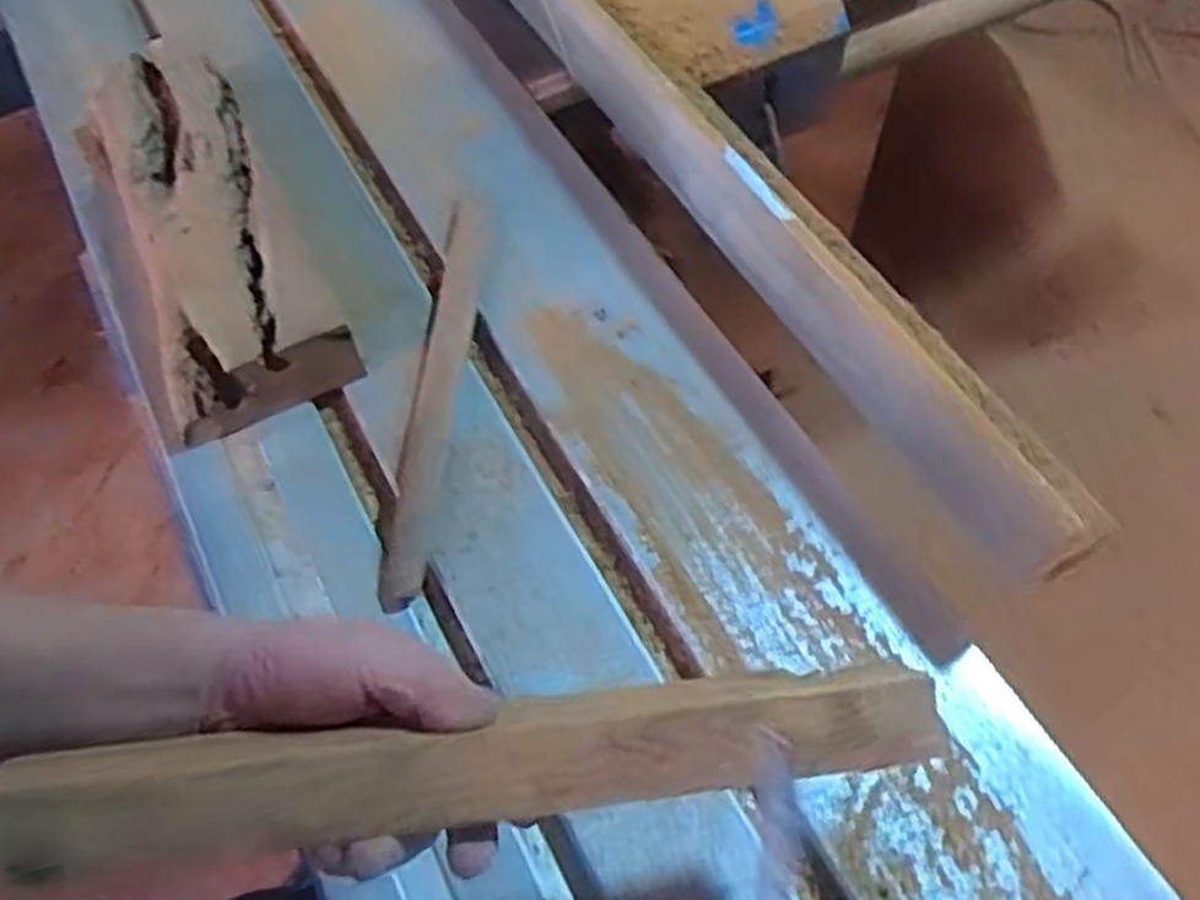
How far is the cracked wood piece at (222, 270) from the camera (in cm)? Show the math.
Edges: (127, 57), (280, 412)
Actual span ≈ 28.5 cm
Span in the image = sqrt((280 - 127)^2 + (412 - 57)^2) = 387 px
Focal length ≈ 960 px
Distance from the camera = focal length * actual span / span in the image = 960 * 28.5 / 387 = 70.7 cm
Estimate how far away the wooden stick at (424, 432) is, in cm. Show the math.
Edges: (473, 201), (390, 614)
Actual span ≈ 28.7 cm
Span in the image = sqrt((473 - 390)^2 + (614 - 201)^2) = 421 px
Distance from the camera = focal length * actual span / span in the image = 960 * 28.7 / 421 = 65.4 cm
